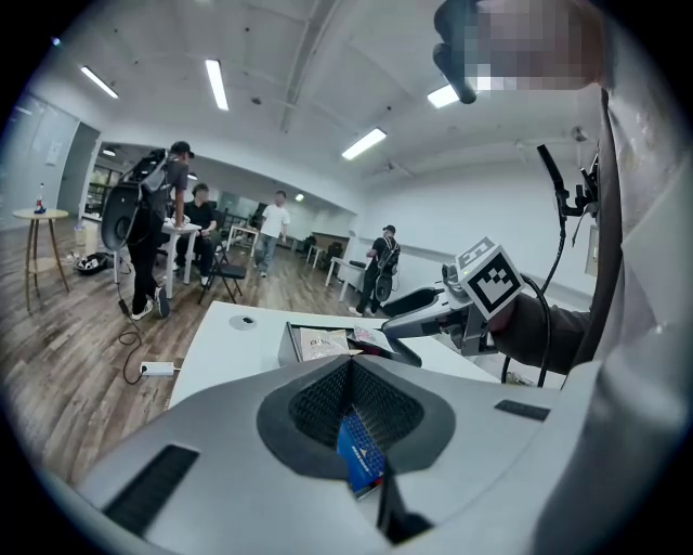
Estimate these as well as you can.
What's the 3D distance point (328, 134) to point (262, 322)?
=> approx 4.16 m
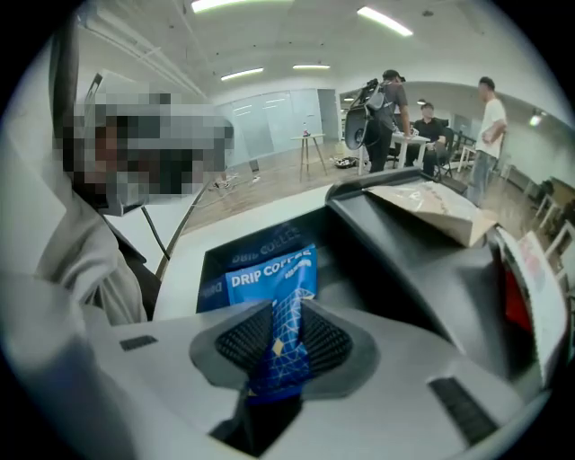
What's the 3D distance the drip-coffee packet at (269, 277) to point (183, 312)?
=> approx 0.13 m
